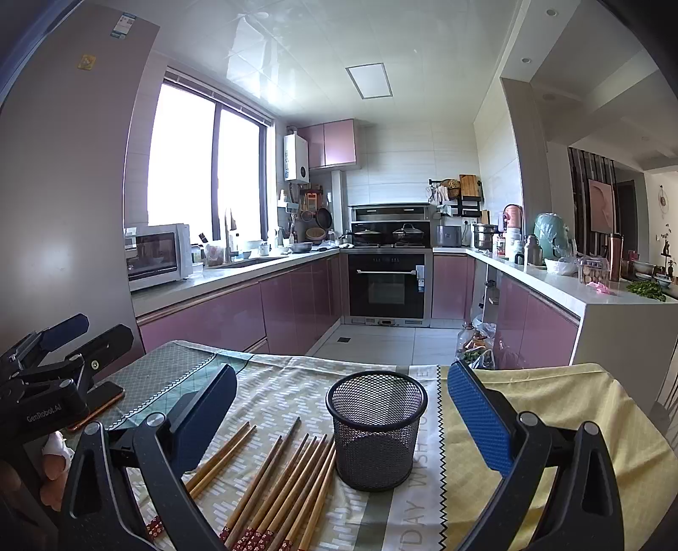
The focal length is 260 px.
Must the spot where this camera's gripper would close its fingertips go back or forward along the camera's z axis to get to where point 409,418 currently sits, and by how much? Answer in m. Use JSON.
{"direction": "forward", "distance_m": 0.053}

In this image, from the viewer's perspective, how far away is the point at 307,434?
28.4 cm

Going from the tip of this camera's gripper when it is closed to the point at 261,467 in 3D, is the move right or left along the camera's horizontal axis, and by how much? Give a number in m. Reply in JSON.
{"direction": "left", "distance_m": 0.086}

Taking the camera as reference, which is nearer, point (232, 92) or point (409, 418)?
point (409, 418)

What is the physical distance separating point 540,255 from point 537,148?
945 millimetres

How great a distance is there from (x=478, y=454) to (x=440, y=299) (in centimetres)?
233.3

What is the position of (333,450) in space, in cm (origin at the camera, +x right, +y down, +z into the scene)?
(-0.8, 17.8, 25.8)

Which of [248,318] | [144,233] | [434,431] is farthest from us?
[248,318]

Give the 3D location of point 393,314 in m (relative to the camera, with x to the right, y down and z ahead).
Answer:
(0.538, 0.209, 2.584)

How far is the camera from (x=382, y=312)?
102.91 inches

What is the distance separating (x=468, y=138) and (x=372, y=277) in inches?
80.23

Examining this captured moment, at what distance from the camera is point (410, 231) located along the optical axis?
2.483 meters

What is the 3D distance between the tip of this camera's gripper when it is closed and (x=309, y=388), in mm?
289

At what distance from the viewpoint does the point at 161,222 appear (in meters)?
1.308

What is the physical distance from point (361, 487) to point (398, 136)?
3.231 m

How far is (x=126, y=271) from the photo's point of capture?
1.690 ft

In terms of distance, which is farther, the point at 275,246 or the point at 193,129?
the point at 275,246

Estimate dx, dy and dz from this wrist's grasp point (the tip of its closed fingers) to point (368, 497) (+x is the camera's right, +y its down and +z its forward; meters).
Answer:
(0.026, 0.159, 0.063)

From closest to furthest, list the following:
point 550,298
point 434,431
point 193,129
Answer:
point 434,431 → point 550,298 → point 193,129

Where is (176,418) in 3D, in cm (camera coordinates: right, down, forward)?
(-5.4, 4.1, 6.5)

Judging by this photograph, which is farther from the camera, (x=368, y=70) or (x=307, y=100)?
(x=307, y=100)

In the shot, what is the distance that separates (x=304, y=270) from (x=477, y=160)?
2356mm

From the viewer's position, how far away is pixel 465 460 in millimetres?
219

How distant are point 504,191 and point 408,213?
1.166 metres

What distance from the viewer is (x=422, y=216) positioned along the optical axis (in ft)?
8.855

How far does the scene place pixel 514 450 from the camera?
2.20 inches

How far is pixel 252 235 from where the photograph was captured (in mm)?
2401
